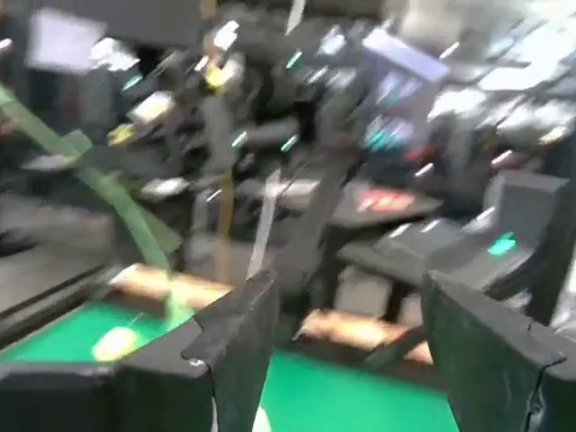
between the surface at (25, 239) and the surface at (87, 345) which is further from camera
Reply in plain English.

The surface at (25, 239) is the more distant one.

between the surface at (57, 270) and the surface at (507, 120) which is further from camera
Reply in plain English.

The surface at (507, 120) is the more distant one.

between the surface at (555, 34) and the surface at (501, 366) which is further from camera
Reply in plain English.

The surface at (555, 34) is the more distant one.

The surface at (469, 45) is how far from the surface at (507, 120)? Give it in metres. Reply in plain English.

I'd say 0.70 meters.

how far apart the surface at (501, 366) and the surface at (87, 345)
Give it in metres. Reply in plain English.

0.65 meters or so.

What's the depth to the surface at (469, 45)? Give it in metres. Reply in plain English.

Estimated at 3.06 meters.

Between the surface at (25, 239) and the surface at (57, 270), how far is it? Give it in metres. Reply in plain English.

Estimated: 0.53 meters.

